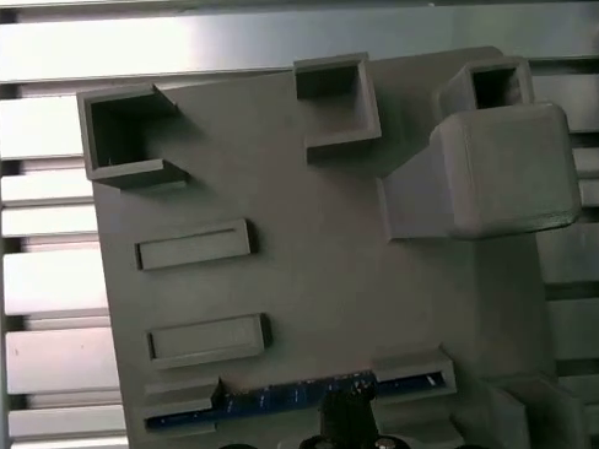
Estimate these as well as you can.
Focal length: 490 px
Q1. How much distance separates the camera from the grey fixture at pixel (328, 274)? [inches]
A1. Close to 9.5 in.

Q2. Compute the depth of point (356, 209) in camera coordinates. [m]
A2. 0.242 m or so.

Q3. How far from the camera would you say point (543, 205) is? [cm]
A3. 10.4 cm.

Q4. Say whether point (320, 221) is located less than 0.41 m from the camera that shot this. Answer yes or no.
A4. yes

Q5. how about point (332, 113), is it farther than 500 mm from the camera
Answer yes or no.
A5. no

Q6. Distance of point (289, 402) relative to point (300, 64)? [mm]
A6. Close to 150 mm.

